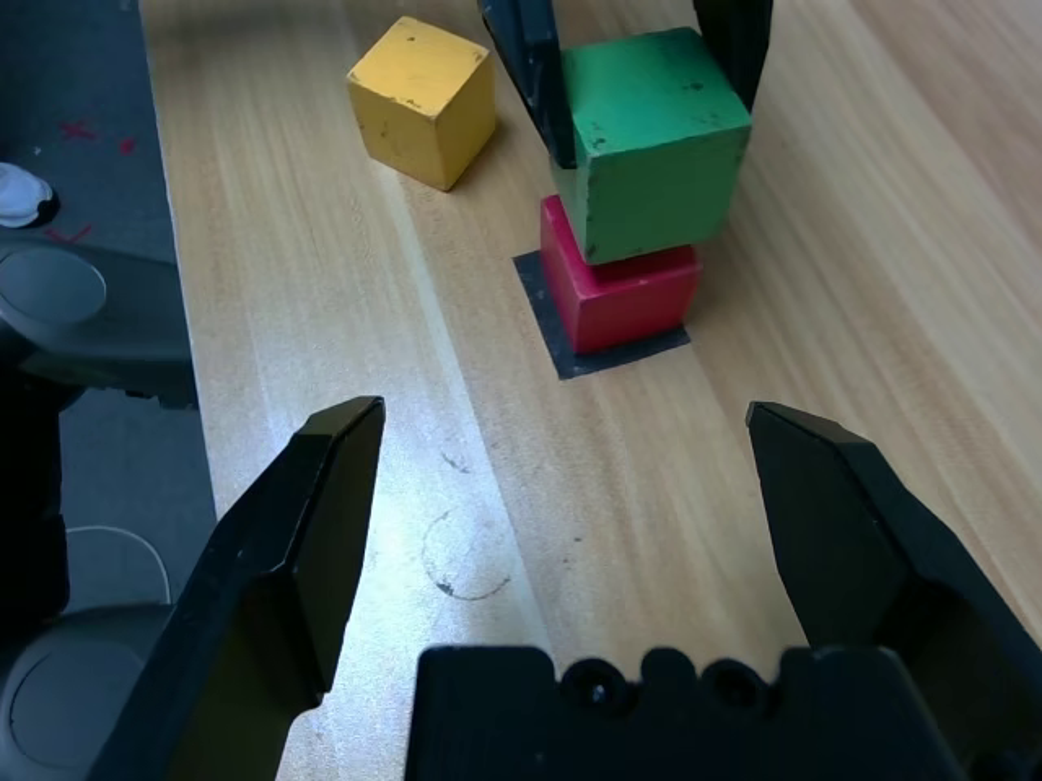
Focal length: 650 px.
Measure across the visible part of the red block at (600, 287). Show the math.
Physical size ≈ 5.3 cm
Edge pixels: (542, 265), (683, 319)
Apparent size = √((683 − 542)² + (319 − 265)²) = 151 px
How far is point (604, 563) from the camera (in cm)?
20.1
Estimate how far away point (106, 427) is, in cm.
108.3
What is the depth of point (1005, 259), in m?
0.236
